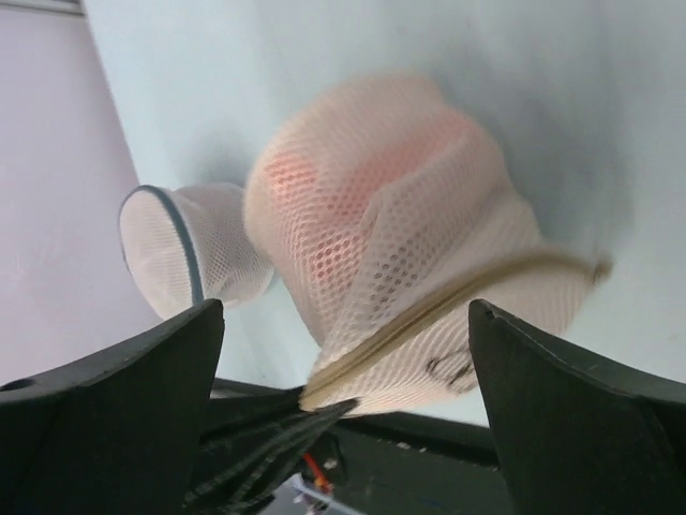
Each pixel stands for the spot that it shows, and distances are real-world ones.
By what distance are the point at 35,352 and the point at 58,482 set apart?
742 mm

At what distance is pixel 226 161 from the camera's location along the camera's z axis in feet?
1.740

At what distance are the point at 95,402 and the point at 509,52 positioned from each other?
0.297 metres

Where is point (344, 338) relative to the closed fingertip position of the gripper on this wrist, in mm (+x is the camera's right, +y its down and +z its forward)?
(0, 19, 44)

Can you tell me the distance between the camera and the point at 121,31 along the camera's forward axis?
634mm

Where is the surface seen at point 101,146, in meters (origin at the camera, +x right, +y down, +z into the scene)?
(-0.441, -0.204, 0.742)

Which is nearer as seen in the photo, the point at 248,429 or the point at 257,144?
the point at 248,429

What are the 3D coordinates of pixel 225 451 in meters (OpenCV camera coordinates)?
(-0.057, 0.088, 0.193)

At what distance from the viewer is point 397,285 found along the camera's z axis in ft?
0.632

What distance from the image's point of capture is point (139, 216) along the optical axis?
44.0 cm

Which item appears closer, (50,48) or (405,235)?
(405,235)

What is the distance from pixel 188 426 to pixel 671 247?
0.270 metres

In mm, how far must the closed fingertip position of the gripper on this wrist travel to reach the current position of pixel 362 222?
70

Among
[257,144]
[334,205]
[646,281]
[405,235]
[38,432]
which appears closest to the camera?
[38,432]

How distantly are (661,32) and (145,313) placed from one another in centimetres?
79.9

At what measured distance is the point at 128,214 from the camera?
0.460 m

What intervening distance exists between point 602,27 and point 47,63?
32.44 inches

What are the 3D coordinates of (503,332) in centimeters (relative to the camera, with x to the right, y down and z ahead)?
(4.2, 2.0, 11.4)

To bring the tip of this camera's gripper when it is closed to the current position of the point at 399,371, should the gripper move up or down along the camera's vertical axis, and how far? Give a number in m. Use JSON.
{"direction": "down", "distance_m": 0.038}

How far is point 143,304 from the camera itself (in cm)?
76.7

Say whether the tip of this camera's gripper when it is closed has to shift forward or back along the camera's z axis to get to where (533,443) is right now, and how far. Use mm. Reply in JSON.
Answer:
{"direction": "back", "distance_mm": 52}

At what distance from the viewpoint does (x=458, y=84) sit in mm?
301

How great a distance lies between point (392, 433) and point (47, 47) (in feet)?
2.689

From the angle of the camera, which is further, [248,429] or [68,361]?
[68,361]

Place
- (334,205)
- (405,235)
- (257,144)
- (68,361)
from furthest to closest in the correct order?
1. (68,361)
2. (257,144)
3. (334,205)
4. (405,235)

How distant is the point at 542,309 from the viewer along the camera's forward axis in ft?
0.724

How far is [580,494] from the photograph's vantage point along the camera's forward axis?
0.079 meters
